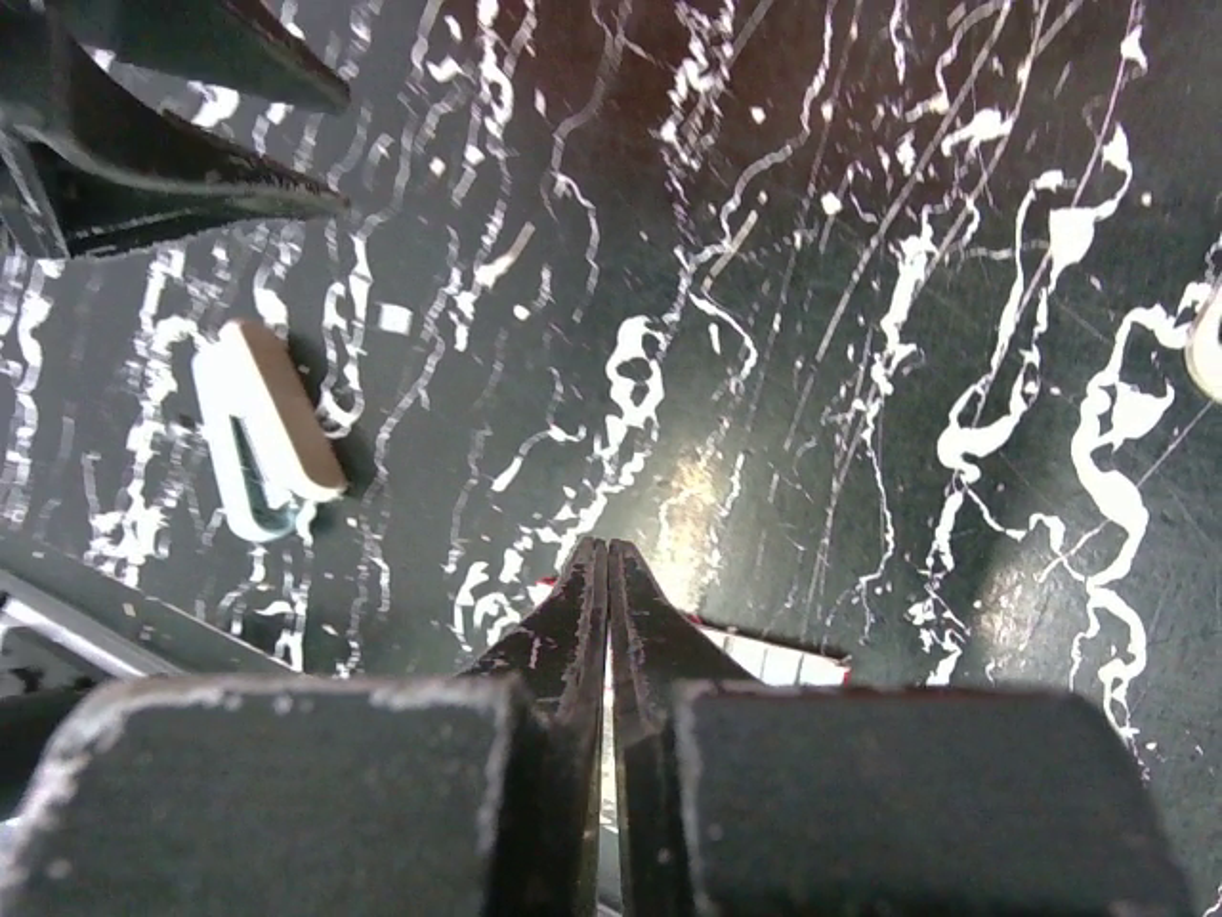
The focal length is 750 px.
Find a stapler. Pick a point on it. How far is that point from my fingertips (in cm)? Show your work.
Where the fingertips would meet: pixel (609, 564), depth ~ 14.9 cm
Stapler: pixel (277, 469), depth ~ 35.0 cm
Forward = object depth - fingertip depth = 35.0 - 14.9 = 20.1 cm
Right of the fingertips ~ -15.9 cm
Down from the fingertips ~ -1.8 cm
Straight-line distance = sqrt(forward**2 + right**2 + down**2) = sqrt(20.1**2 + (-15.9)**2 + (-1.8)**2) = 25.7 cm
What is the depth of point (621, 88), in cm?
31.7
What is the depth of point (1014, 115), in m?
0.253
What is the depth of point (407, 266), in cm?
36.0
